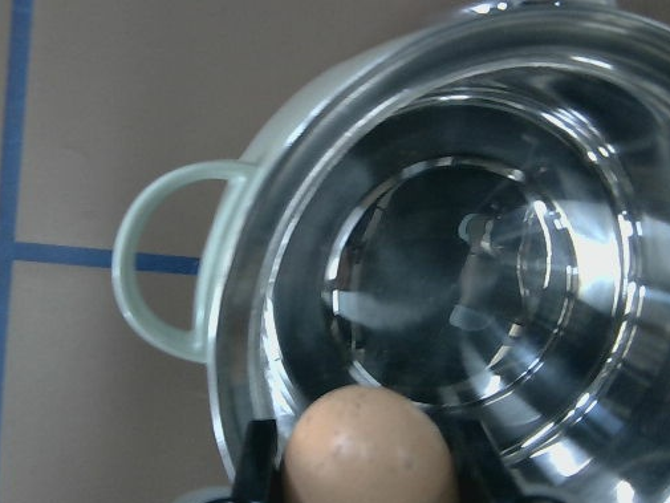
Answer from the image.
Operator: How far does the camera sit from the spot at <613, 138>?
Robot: 290 mm
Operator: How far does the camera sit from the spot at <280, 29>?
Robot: 323 mm
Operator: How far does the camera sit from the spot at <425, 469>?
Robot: 131 mm
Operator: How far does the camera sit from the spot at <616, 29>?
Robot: 224 mm
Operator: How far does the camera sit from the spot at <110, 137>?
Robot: 319 mm
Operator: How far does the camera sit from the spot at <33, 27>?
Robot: 303 mm
